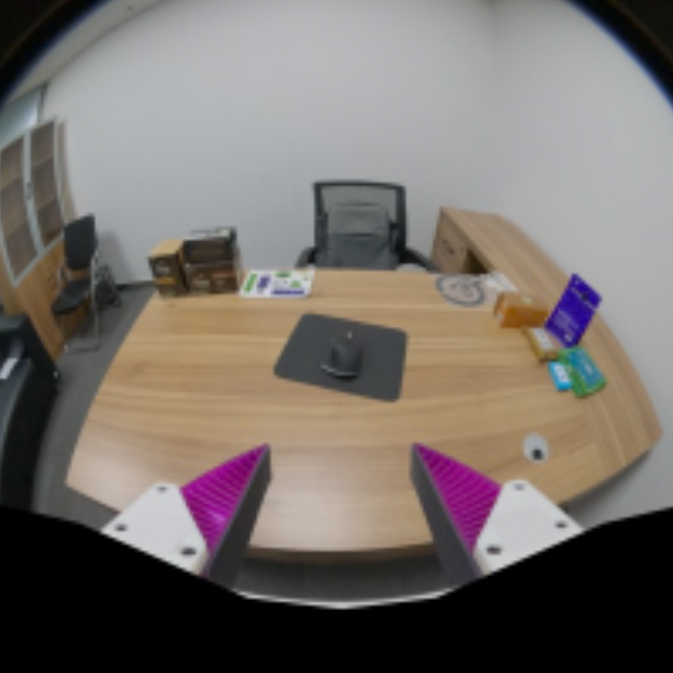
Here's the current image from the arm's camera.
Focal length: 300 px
How far is pixel (x=448, y=539) from me, looking through this camera?
0.084 meters.

what depth is pixel (x=461, y=532) at
0.076 meters.

What is the distance between pixel (x=549, y=180) and pixel (x=191, y=160), measured point to point?
2.131 meters.

